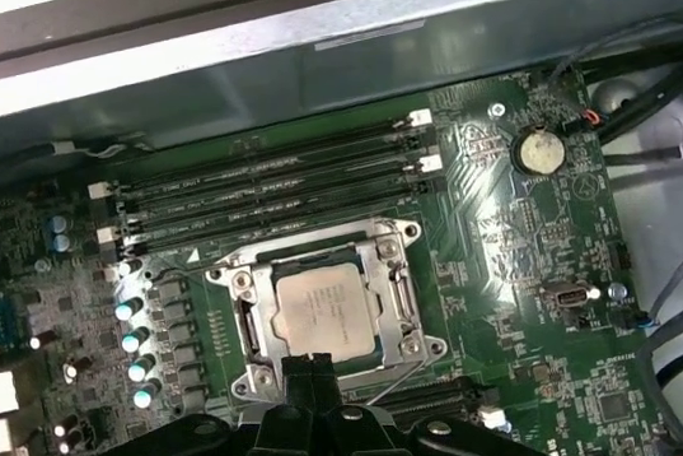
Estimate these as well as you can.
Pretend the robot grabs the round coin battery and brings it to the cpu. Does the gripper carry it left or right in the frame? Left
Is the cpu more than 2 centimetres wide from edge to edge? Yep
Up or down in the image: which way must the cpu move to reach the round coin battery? Up
